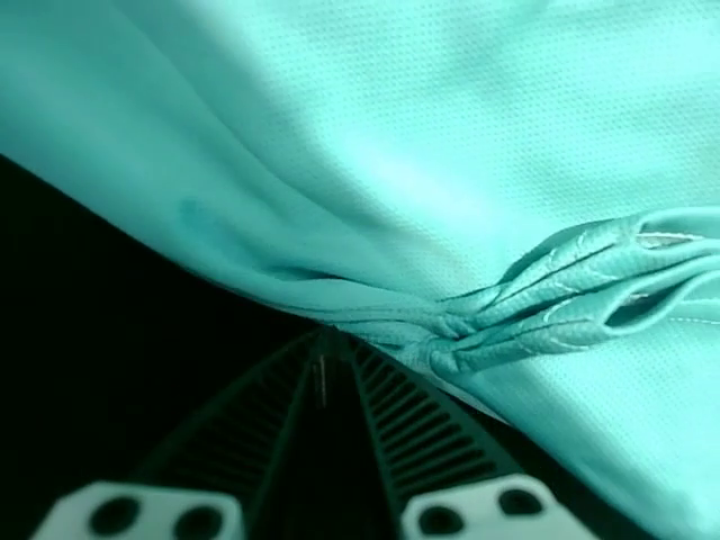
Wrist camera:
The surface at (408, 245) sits 12.9 centimetres from the camera.
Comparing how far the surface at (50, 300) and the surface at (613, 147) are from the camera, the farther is the surface at (50, 300).
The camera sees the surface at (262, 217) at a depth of 13.3 centimetres.
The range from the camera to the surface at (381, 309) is 13.8 centimetres.
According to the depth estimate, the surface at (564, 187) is 12.6 centimetres from the camera.
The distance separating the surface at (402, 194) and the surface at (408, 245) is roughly 1.4 centimetres.
